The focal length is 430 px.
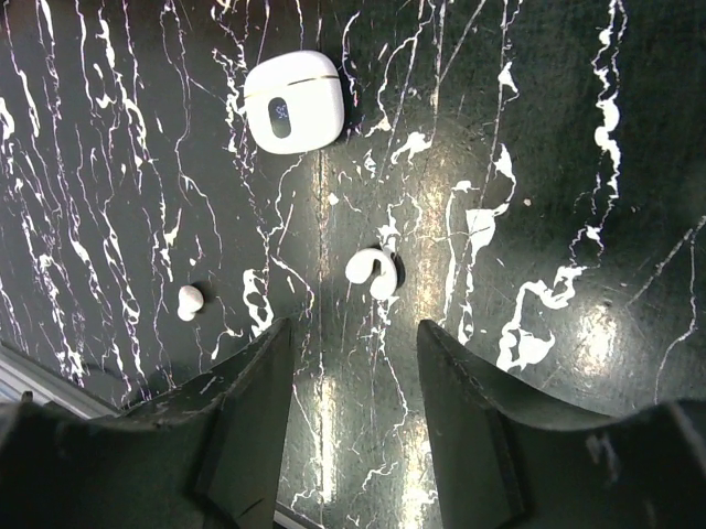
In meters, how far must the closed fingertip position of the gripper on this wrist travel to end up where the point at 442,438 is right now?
0.056

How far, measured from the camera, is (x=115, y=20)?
0.910 ft

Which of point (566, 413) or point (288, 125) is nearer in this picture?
point (566, 413)

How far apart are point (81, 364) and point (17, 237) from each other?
5.97 inches

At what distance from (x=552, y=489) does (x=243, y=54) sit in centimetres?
24.8

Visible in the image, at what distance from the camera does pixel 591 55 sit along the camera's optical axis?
0.155 m

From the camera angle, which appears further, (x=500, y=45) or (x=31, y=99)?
(x=31, y=99)

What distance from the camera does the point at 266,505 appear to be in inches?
4.05

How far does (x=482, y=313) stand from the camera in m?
0.208

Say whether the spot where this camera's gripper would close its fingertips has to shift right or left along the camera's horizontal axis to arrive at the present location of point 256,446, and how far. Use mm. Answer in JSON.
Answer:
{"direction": "left", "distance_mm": 20}

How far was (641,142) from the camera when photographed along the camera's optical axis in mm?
155

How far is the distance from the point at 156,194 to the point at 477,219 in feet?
0.762

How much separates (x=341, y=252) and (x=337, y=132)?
0.066 metres

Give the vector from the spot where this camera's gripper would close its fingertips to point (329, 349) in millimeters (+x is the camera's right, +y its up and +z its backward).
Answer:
(-16, -31, -119)

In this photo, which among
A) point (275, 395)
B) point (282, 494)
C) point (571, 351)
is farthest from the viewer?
point (282, 494)

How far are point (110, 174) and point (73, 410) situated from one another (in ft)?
1.133

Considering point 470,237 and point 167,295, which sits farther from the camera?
point 167,295

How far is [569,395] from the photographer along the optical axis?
198mm

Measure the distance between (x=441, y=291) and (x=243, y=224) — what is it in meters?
0.134

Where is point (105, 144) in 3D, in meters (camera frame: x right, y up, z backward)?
(-0.191, 0.094, -0.324)

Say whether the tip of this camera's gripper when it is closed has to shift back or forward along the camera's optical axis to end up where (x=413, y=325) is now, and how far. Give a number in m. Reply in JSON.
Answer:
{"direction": "forward", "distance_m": 0.081}

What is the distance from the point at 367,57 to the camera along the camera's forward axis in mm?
198

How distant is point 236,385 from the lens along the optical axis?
87 millimetres

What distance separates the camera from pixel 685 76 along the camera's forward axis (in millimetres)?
144

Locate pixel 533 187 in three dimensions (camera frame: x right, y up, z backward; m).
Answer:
(0.073, 0.034, -0.179)

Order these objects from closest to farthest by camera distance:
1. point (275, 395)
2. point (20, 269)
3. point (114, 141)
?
point (275, 395) < point (114, 141) < point (20, 269)

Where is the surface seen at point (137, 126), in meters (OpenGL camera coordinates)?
(-0.153, 0.100, -0.299)
